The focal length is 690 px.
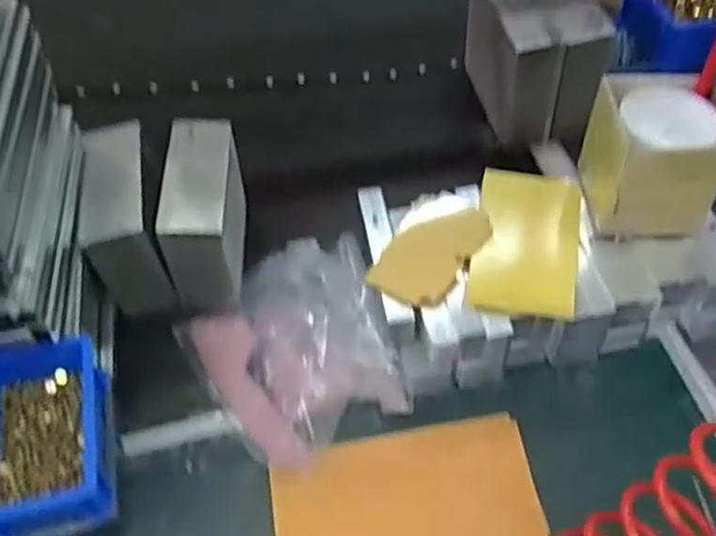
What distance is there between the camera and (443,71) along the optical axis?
1.02m

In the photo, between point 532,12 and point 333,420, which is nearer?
point 333,420

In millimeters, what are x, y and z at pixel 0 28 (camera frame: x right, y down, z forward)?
(-287, -193, 596)

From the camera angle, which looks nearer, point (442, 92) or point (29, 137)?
point (29, 137)

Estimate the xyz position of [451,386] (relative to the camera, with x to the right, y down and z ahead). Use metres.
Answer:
(0.092, 0.116, 0.661)

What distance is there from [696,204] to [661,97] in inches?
4.58

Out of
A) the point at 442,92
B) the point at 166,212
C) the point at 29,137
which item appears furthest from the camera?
the point at 442,92

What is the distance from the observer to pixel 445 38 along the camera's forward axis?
1.06 meters

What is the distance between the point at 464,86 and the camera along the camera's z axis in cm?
99.0

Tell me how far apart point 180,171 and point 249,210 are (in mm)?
130

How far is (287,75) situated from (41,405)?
0.60m

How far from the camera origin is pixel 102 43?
1134mm

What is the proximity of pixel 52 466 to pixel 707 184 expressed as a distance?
0.61 meters

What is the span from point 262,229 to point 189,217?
146 mm

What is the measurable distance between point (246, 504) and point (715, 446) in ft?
1.41

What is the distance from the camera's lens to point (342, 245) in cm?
70.8

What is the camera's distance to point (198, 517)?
1.931 feet

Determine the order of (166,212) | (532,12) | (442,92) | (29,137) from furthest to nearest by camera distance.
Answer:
(442,92)
(532,12)
(166,212)
(29,137)

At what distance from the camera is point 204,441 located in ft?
2.10

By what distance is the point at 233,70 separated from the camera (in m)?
1.03

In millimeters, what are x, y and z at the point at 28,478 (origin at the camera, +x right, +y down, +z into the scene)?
(-258, 168, 561)

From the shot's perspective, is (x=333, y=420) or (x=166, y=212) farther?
(x=166, y=212)

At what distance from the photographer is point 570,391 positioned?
64.8 cm
